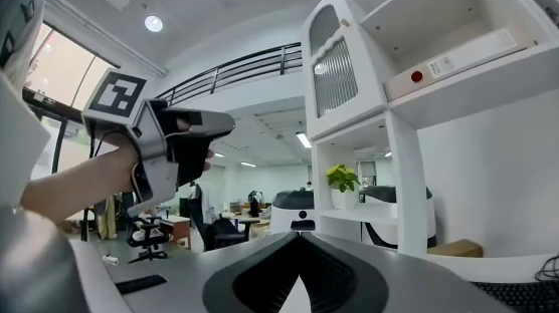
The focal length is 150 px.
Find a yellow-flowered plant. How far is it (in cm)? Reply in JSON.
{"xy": [341, 176], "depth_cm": 48.7}
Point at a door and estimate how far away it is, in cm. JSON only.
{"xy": [336, 73], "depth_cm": 44.2}
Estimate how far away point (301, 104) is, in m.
2.404
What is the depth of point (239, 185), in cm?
588.1
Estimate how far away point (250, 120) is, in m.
2.972
